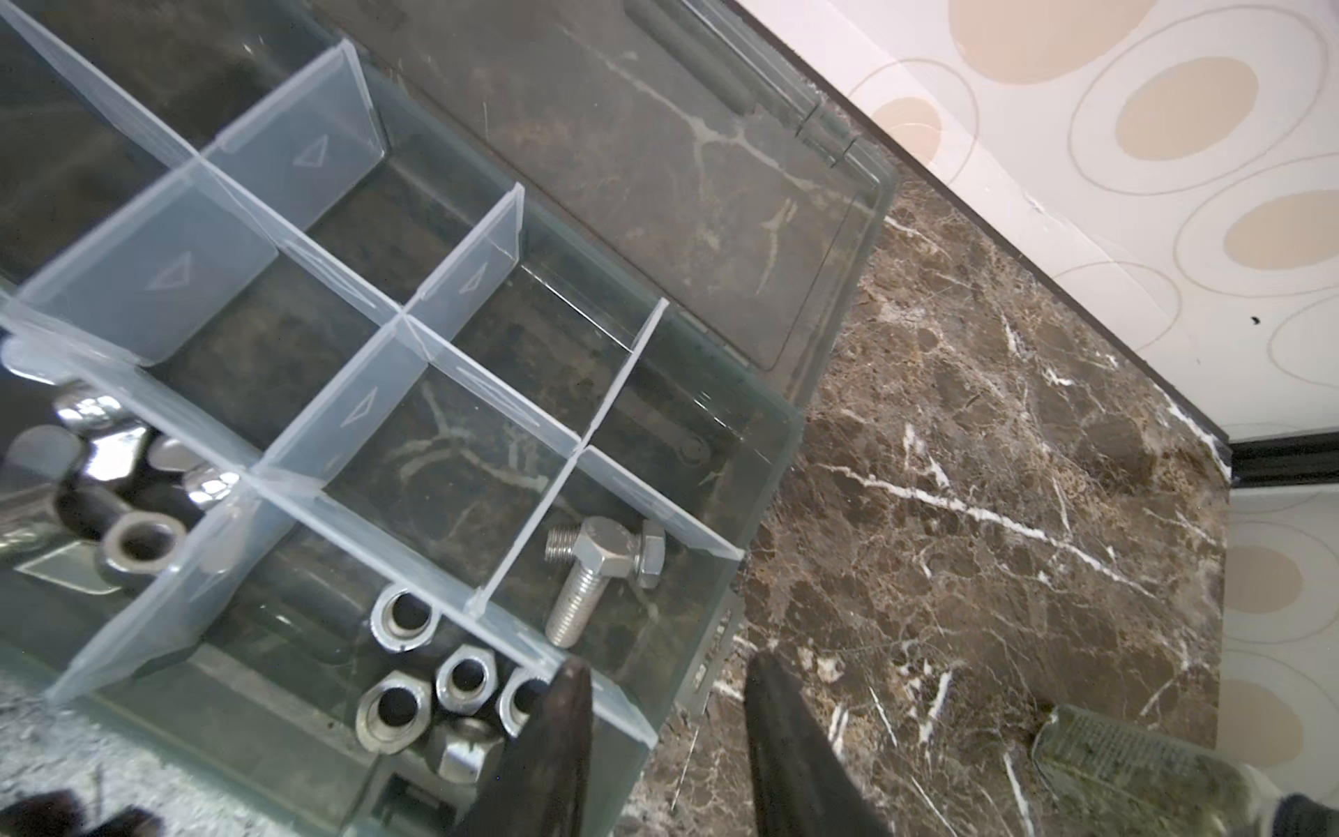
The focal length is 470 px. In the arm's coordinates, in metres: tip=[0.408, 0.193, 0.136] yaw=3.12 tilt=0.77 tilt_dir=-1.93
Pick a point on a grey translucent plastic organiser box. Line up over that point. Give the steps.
Grey translucent plastic organiser box: pixel (141, 306)
Spot straight below the gripper: (586, 613)
Offset right in the image ≈ -0.152 m
Offset up in the image ≈ 0.097 m
Image right, in the arm's axes = (cos(yaw), sin(yaw)) = (cos(3.12), sin(3.12)) = (-1.000, 0.022)
Image up, in the arm's axes = (-sin(yaw), cos(yaw)) = (-0.022, -1.000)
Move = offset right · image right + offset up · image up = -0.152 · (-1.000, 0.022) + 0.097 · (-0.022, -1.000) = (0.150, -0.100) m
Goal = tip + move = (0.408, 0.193) + (0.150, -0.100) = (0.558, 0.093) m
Distance to move = √(0.150² + (-0.100)²) = 0.180 m
Lined up already (within 0.02 m)? 0.180 ≥ 0.02, so no
